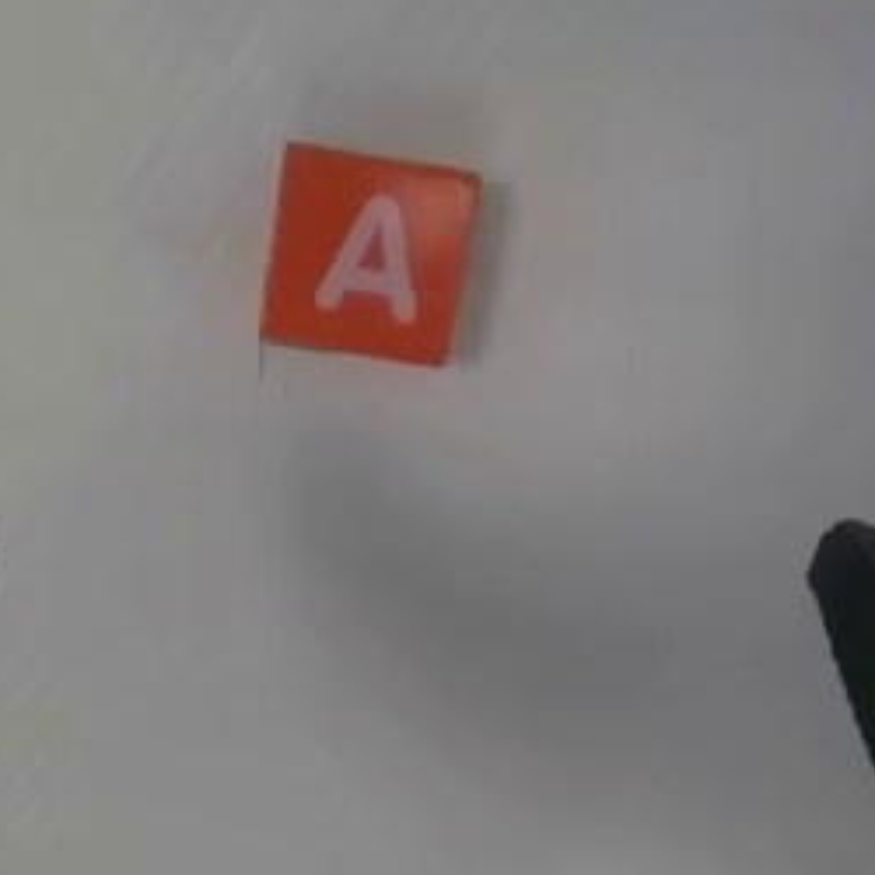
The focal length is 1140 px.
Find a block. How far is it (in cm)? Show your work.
Pixel: (372, 215)
Opposite edges: (355, 351), (384, 157)
Span in the image = √((384 − 355)² + (351 − 157)²) = 196 px
Real span ≈ 2.9 cm
Distance = focal length × real span ÷ span in the image = 1140 × 2.9 ÷ 196 = 16.9 cm
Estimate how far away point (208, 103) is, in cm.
18.0
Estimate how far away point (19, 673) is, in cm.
20.8
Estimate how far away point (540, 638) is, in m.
0.21
